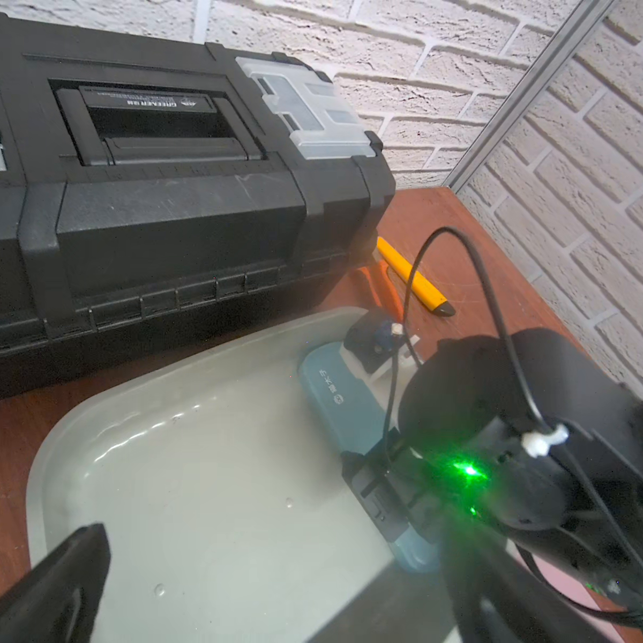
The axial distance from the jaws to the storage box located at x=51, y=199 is 13.7 cm.
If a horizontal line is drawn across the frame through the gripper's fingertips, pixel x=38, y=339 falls above it.
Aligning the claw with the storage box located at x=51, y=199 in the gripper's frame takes 12.0 cm left and 6.0 cm up.
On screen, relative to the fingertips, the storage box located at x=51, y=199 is higher.
